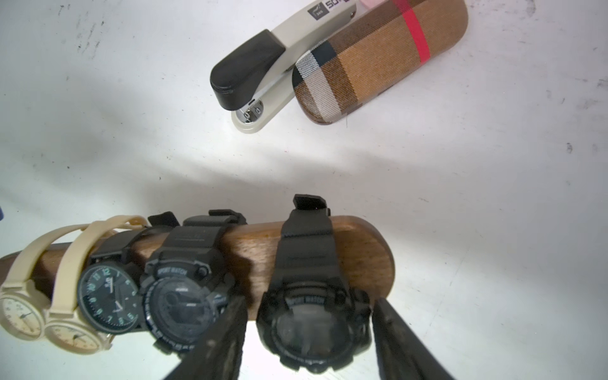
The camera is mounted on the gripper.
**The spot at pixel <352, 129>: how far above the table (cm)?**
Its height is 0.0 centimetres.

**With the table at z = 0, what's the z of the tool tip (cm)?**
I'd estimate 9.9 centimetres.

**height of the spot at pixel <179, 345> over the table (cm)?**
It's 9.5 centimetres up.

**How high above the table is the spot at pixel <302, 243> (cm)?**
Its height is 9.6 centimetres.

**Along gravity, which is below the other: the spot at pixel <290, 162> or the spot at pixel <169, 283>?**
The spot at pixel <290, 162> is lower.

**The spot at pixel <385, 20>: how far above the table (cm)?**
It's 4.0 centimetres up.

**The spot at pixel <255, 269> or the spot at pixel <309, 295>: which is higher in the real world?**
The spot at pixel <309, 295> is higher.

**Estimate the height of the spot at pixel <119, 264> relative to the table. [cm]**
Its height is 10.0 centimetres.

